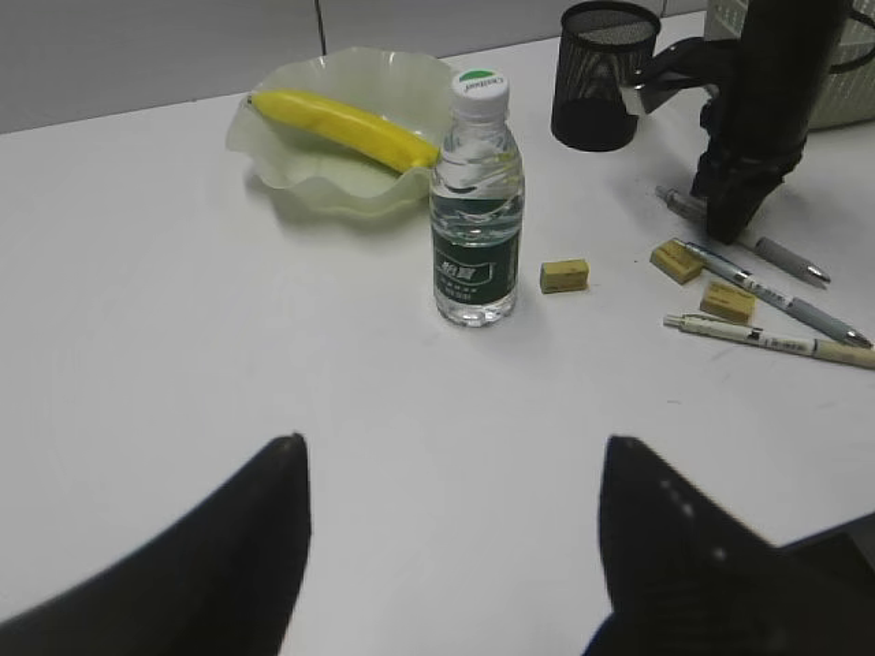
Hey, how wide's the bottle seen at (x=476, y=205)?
5.6 cm.
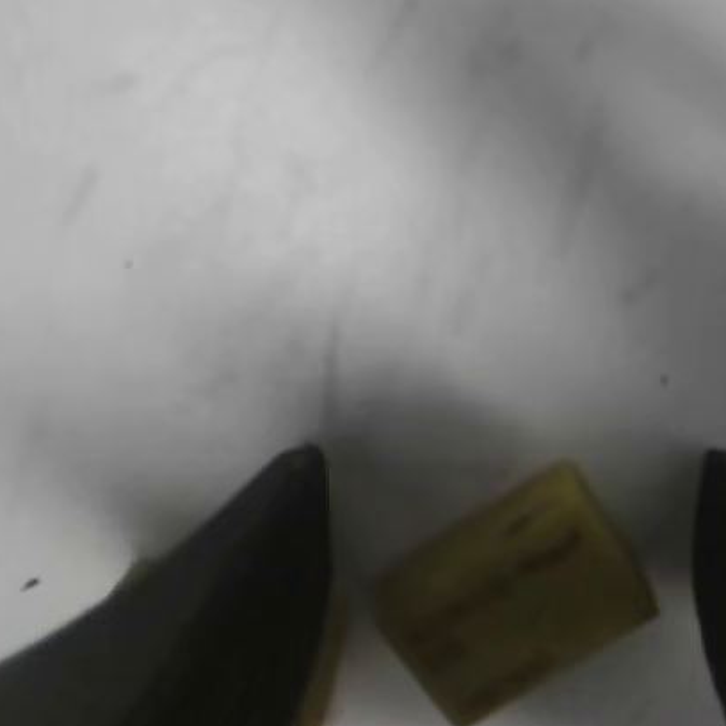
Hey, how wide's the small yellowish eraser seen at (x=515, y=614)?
2.4 cm.
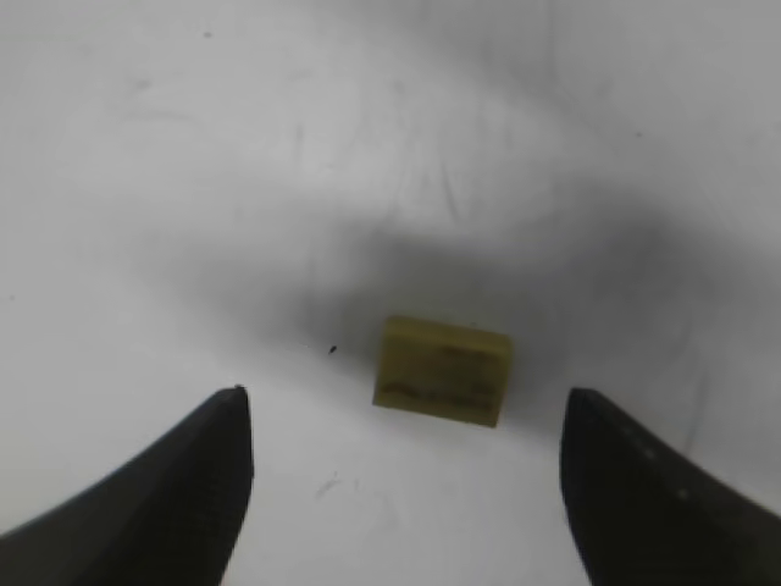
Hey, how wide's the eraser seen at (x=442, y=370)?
3.1 cm.
